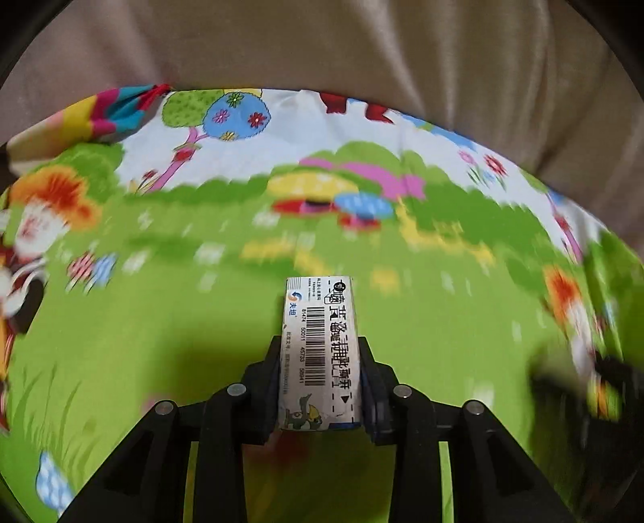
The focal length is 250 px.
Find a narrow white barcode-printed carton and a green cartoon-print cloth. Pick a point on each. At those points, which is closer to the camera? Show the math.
Narrow white barcode-printed carton: pixel (319, 350), depth: about 9.7 cm
Green cartoon-print cloth: pixel (161, 342), depth: about 12.0 cm
Comparison: 9.7 < 12.0
Answer: narrow white barcode-printed carton
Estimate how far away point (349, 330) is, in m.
0.10
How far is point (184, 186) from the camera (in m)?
0.22
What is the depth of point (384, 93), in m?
0.26
